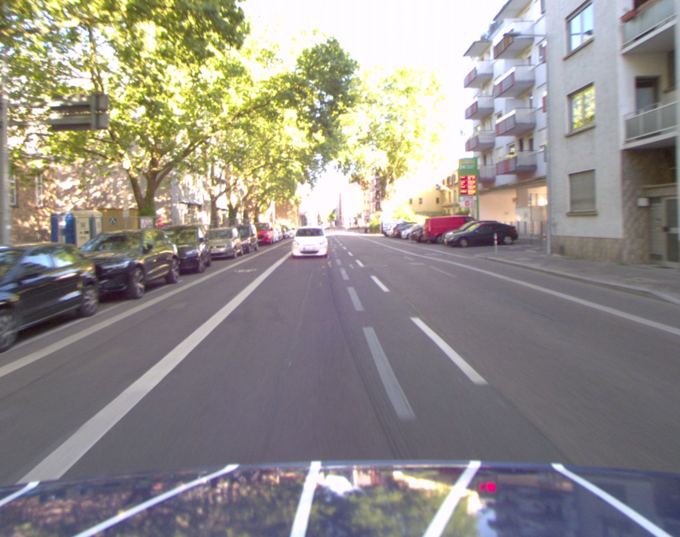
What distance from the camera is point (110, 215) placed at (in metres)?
27.7

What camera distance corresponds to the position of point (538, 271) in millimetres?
15145

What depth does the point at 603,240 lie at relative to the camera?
15565 mm

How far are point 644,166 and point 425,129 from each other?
53648 mm

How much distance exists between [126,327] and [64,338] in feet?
3.28

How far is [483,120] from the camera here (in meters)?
40.8

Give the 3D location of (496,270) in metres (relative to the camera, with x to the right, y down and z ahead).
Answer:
(5.28, -0.02, 16.48)

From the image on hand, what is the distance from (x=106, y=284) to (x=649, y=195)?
14.9 metres

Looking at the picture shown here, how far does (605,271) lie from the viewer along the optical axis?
14216 mm

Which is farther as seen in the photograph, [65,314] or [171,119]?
[171,119]

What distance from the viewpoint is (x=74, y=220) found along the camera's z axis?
24.4 m

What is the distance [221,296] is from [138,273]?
6.58ft

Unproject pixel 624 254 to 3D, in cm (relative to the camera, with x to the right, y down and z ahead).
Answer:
(843, -50, 1456)

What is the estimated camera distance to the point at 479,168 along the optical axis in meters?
36.2

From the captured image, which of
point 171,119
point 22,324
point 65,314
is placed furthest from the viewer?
point 171,119

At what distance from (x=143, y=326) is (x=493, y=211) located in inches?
1596

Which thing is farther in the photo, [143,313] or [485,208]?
[485,208]

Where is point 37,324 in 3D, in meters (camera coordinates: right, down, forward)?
(-4.61, 0.82, 6.98)

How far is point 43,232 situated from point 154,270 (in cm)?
3406

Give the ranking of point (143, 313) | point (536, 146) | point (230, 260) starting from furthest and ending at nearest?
point (536, 146)
point (230, 260)
point (143, 313)

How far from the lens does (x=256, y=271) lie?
54.6 ft

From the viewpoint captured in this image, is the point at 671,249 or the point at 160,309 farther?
the point at 671,249

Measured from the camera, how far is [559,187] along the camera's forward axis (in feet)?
59.5
